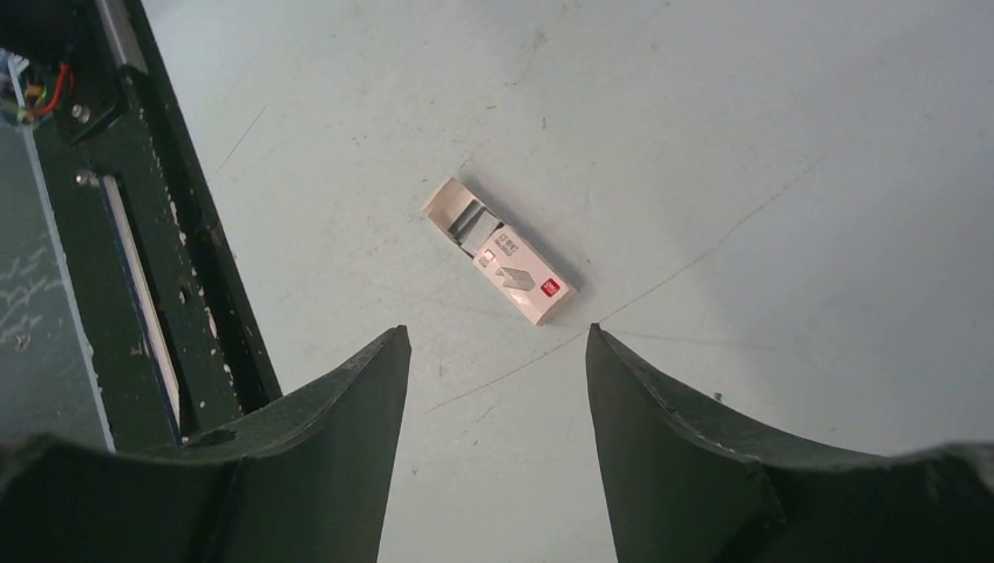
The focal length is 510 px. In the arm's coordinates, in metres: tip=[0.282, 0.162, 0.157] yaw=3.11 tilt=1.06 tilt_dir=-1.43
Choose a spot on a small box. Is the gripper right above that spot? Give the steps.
Small box: pixel (505, 258)
Where the gripper would land: (575, 345)
Error right in the picture ≈ -0.035 m
Error up in the picture ≈ 0.048 m
Picture right, in the arm's axes = (cos(yaw), sin(yaw)) = (cos(3.11), sin(3.11)) = (-1.000, 0.032)
Picture up, in the arm's axes = (-sin(yaw), cos(yaw)) = (-0.032, -1.000)
Move = error right * picture right + error up * picture up = -0.035 * (-1.000, 0.032) + 0.048 * (-0.032, -1.000) = (0.033, -0.049) m
Goal = tip + move = (0.282, 0.162) + (0.033, -0.049) = (0.315, 0.113) m
Length of the move = sqrt(0.033^2 + (-0.049)^2) = 0.059 m
Lined up (within 0.02 m)? 0.059 >= 0.02, so no
